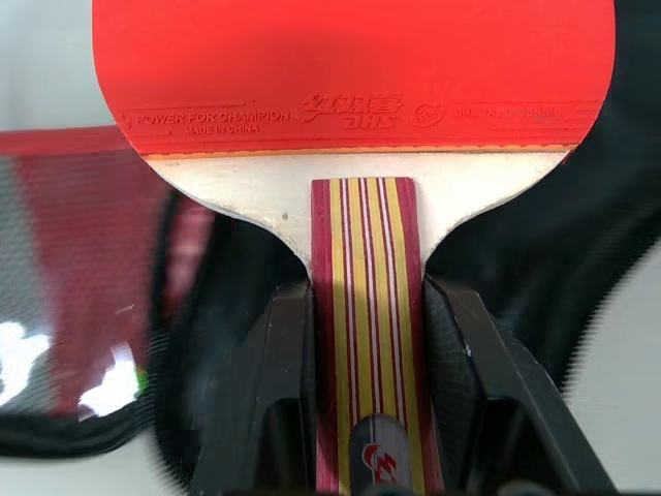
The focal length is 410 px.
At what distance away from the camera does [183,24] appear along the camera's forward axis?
0.099 meters

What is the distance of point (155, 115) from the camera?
10.1cm

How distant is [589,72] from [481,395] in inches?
3.55

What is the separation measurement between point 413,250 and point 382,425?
0.038 metres

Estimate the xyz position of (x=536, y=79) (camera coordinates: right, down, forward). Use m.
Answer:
(0.053, -0.043, 0.102)

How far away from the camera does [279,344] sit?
0.068 meters

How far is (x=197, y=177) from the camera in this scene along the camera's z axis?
0.342ft

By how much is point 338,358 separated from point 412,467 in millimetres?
25

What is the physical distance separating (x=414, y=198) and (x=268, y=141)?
3.9cm

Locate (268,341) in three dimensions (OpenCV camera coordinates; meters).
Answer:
(-0.010, 0.016, 0.068)

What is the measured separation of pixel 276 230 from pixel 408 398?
49 millimetres

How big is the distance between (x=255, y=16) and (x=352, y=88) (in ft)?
0.096

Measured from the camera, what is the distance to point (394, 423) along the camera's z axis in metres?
0.078

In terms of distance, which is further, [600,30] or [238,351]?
[600,30]

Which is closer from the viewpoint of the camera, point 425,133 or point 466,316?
point 466,316

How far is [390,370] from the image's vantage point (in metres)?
0.081

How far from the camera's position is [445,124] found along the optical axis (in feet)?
0.336

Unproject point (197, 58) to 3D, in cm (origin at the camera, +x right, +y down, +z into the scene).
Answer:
(-3.2, -4.7, 10.0)

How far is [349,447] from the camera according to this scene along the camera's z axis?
0.247 feet

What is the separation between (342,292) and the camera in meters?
0.086
